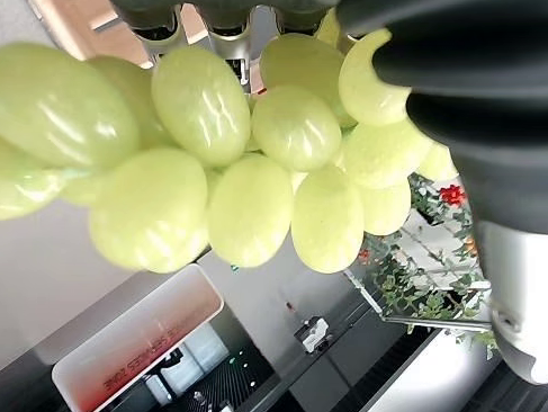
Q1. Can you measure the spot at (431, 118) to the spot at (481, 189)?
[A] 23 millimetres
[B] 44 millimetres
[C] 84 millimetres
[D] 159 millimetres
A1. [B] 44 millimetres

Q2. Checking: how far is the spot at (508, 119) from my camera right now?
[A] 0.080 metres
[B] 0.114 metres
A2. [A] 0.080 metres

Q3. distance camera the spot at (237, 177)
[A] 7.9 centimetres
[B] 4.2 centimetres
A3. [A] 7.9 centimetres

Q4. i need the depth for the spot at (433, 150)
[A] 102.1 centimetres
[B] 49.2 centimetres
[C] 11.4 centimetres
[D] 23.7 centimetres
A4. [C] 11.4 centimetres

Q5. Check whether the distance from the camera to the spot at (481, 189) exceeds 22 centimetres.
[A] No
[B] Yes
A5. [A] No

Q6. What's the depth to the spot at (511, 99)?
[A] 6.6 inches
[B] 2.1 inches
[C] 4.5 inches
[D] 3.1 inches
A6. [D] 3.1 inches

